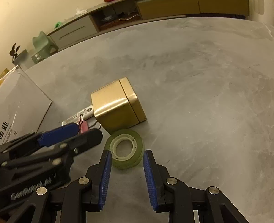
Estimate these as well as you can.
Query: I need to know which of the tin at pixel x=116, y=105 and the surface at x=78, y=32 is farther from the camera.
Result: I'd go with the surface at x=78, y=32.
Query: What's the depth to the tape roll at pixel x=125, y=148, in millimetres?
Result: About 169 mm from the camera.
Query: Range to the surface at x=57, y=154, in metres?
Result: The camera is 0.097 m from the surface at x=57, y=154.
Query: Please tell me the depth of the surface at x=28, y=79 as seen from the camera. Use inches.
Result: Approximately 8.5 in.
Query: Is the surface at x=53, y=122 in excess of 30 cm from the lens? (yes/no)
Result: No.
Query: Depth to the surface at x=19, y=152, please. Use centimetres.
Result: The camera is 11.7 cm from the surface at x=19, y=152.
